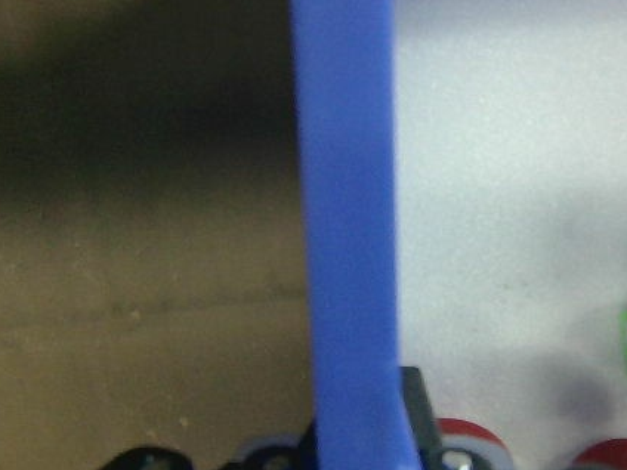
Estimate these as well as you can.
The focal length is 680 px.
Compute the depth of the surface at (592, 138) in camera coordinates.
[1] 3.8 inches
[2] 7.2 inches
[2] 7.2 inches
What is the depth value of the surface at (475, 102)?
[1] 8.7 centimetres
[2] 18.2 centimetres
[2] 18.2 centimetres
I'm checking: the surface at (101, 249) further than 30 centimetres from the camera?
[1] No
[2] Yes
[1] No
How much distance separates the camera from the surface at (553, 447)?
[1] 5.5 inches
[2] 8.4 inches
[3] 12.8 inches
[2] 8.4 inches
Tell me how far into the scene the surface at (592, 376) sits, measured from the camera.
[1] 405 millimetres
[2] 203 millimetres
[2] 203 millimetres
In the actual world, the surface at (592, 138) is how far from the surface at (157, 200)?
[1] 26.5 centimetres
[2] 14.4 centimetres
[2] 14.4 centimetres
